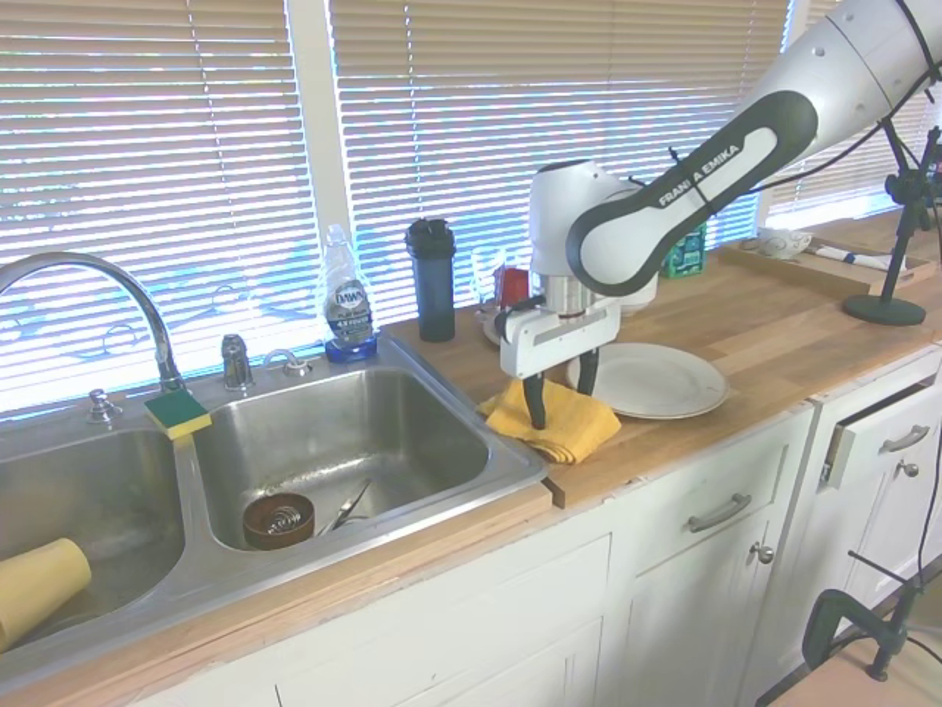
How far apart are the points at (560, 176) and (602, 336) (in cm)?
24.6
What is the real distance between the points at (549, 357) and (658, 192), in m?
0.268
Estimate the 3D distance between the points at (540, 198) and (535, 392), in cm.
25.5
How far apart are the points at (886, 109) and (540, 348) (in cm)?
42.3
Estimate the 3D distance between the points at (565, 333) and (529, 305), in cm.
7.4
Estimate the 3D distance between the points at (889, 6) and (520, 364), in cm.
48.8
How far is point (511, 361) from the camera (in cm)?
73.9
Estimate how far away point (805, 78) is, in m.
0.523
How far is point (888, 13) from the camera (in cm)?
49.0
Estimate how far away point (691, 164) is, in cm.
55.3
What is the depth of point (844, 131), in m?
0.541
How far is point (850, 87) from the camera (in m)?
0.516
